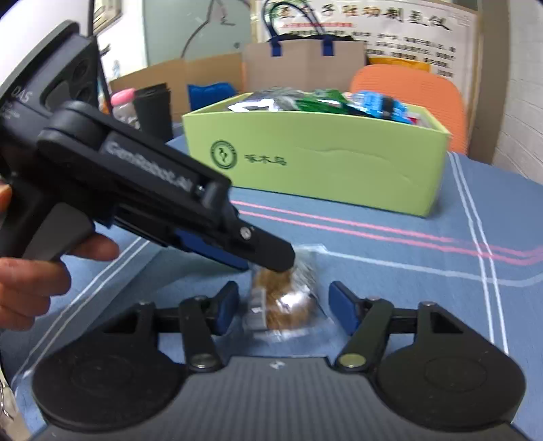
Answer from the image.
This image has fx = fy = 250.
Please tell me the depth of point (451,69) as seen from the camera. Tell me briefly.
=> From the viewpoint of this photo, point (451,69) is 0.683 meters away.
camera to point (249,109) distance pls
Tell me briefly.
=> The depth of point (249,109) is 0.258 meters.
the camera and point (222,135) less than 0.6 meters apart?
=> Yes.
which is deeper point (122,235) or point (191,43)
Tell me briefly.
=> Of point (122,235) and point (191,43), the more distant from the viewpoint is point (191,43).
From this vantage point, how far off is point (180,224)? Tell me briefly.
=> Point (180,224) is at a depth of 0.096 meters.
Please give distance of point (191,43) from point (222,135). Tell me briefly.
=> The distance of point (191,43) from point (222,135) is about 1.333 meters.
Measure how far point (249,109) and point (122,235) are from each other. Tell me briefly.
=> The 3D distance between point (249,109) and point (122,235) comes to 0.194 meters.
